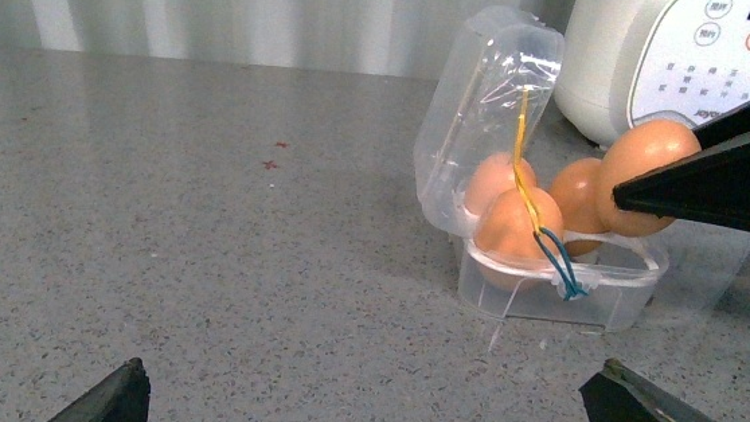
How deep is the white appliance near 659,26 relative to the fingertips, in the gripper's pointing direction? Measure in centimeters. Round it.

37 cm.

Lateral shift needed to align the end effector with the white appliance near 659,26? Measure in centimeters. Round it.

Approximately 25 cm to the right.

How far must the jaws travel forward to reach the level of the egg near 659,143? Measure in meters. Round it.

Around 0.16 m forward.

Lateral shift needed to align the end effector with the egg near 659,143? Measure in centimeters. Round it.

14 cm to the right, approximately.

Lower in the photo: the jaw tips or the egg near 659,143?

In the photo, the jaw tips appear lower than the egg near 659,143.

